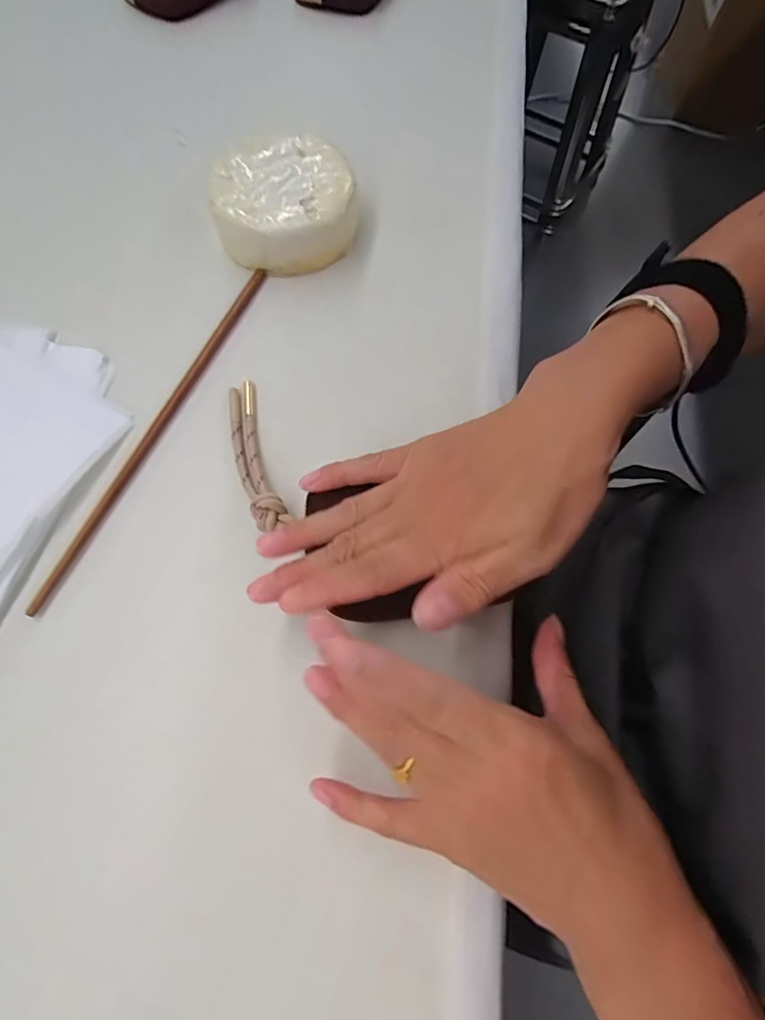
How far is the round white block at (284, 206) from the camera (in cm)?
33.5
